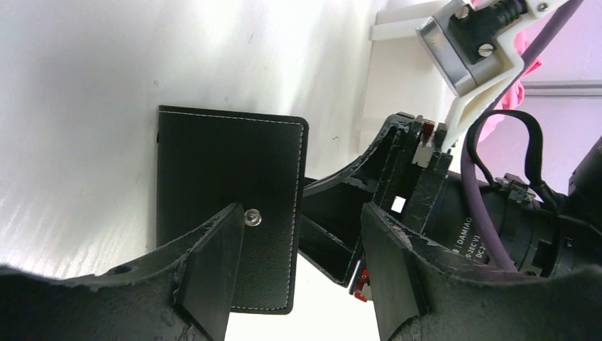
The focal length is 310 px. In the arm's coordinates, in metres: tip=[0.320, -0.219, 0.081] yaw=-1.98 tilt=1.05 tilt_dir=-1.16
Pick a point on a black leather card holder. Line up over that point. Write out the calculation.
Black leather card holder: pixel (231, 156)
Spot straight below the gripper: (279, 204)
Offset right in the image ≈ -0.016 m
Offset up in the image ≈ 0.025 m
Image right, in the arm's axes = (cos(yaw), sin(yaw)) = (cos(-1.98), sin(-1.98)) = (-0.398, -0.917)
Image up, in the arm's axes = (-sin(yaw), cos(yaw)) = (0.917, -0.398)
Move = offset right * image right + offset up * image up = -0.016 * (-0.398, -0.917) + 0.025 * (0.917, -0.398) = (0.029, 0.005) m
Target = tip + move = (0.320, -0.219) + (0.029, 0.005) = (0.349, -0.214) m
Distance to move = sqrt(0.029^2 + 0.005^2) = 0.029 m
Lined up before moving (within 0.02 m)? 0.029 >= 0.02, so no
